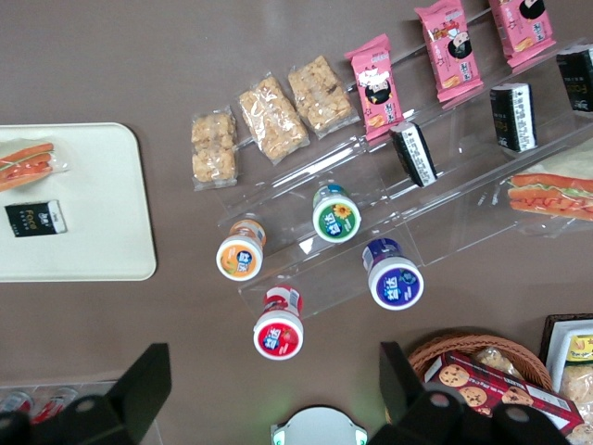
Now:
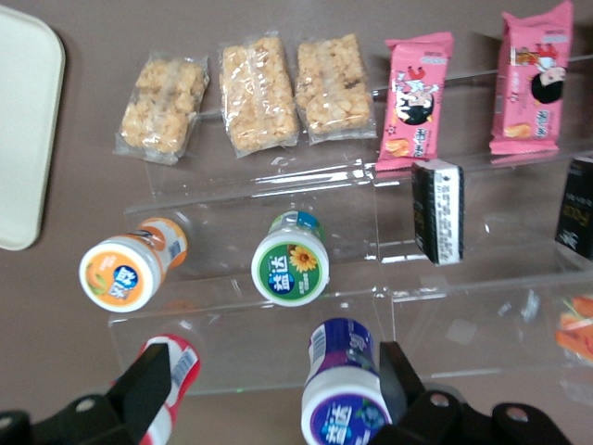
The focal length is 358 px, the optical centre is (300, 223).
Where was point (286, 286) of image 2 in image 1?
[338, 230]
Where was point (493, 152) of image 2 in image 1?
[441, 100]
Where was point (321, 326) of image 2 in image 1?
[366, 248]
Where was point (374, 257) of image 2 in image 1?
[385, 197]
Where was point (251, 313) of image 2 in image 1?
[320, 257]
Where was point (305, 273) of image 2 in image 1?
[346, 218]
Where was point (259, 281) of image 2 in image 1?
[321, 232]
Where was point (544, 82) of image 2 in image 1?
[456, 45]
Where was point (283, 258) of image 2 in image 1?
[331, 214]
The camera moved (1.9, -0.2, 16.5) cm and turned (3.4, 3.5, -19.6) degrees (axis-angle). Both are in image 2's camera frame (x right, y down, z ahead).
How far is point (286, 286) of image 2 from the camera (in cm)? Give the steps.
In image 1: (338, 230)
Lens distortion: small
With the camera's turn undone = (338, 230) rotated by (-3.4, -3.5, 19.6) degrees = (308, 259)
Disparity in y = 259 - 286 = -27 px
Pixels from centre = 259 - 223 = 36 px
Depth = (focal length * move down - pixels from centre * move ahead) / disparity = (358 * (-0.2) - 36 * 16.5) / (-27) = (-71.6 - 594) / (-27) = -665.6 / (-27) = 24.7 cm
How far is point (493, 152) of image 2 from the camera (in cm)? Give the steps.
In image 1: (441, 100)
Lens distortion: small
With the camera's turn undone = (441, 100) rotated by (-3.4, -3.5, 19.6) degrees = (443, 174)
Disparity in x = 443 - 493 = -50 px
Pixels from centre = 443 - 300 = 143 px
Depth = (focal length * move right - pixels from centre * move ahead) / disparity = (358 * 1.9 - 143 * 16.5) / (-50) = (680.2 - 2359.5) / (-50) = -1679.3 / (-50) = 33.6 cm
